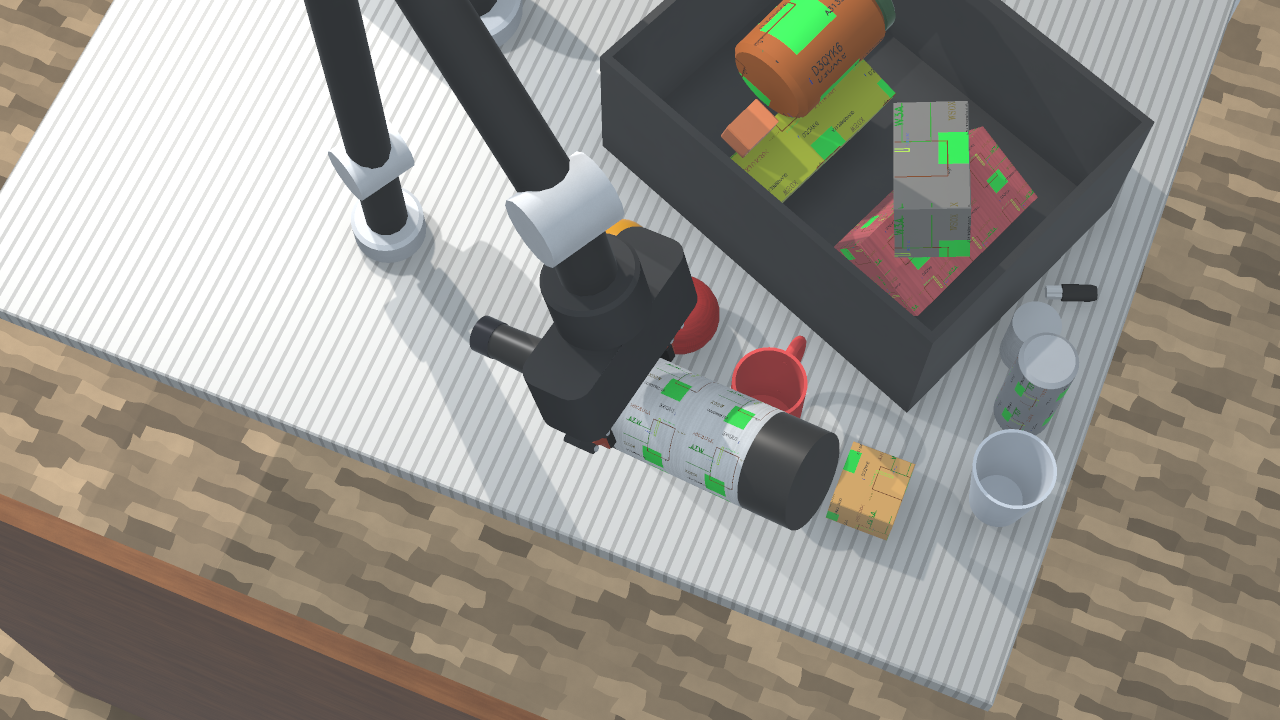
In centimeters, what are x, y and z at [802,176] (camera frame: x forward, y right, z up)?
(179.7, 14.9, 16.9)

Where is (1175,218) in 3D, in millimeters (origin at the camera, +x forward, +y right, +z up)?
(2893, 793, 209)

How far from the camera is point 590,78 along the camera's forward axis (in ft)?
6.408

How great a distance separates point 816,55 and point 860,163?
0.669 ft

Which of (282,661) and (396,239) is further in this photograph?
(396,239)

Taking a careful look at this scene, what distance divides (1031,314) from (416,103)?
63.7 cm

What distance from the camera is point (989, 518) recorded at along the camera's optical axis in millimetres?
1756

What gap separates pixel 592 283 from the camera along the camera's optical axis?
51.29 inches

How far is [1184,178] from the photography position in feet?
9.574

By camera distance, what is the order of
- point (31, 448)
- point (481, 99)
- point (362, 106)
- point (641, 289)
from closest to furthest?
point (481, 99) < point (641, 289) < point (362, 106) < point (31, 448)

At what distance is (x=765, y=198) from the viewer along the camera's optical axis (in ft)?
5.625

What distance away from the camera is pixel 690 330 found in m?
1.789

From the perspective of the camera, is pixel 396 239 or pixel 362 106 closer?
pixel 362 106

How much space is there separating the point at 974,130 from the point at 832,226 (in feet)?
0.540

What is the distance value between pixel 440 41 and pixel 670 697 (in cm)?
155.0

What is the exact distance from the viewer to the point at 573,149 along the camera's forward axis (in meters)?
1.923

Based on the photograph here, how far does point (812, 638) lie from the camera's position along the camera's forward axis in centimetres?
175.9

